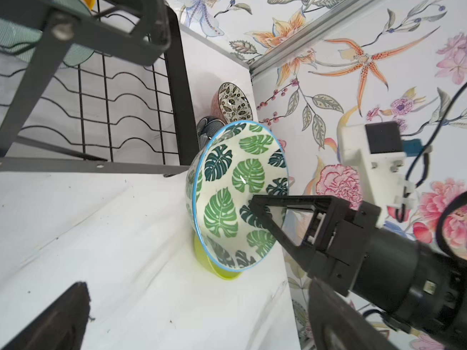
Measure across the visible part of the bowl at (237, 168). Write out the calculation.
Actual size: about 12.4 cm
Edge pixels: (215, 264), (253, 122)
Size in pixels = sqrt((253 - 215)^2 + (264 - 122)^2) = 147 px
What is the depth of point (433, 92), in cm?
48.9
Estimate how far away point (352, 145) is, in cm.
22.2
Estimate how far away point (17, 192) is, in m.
0.28
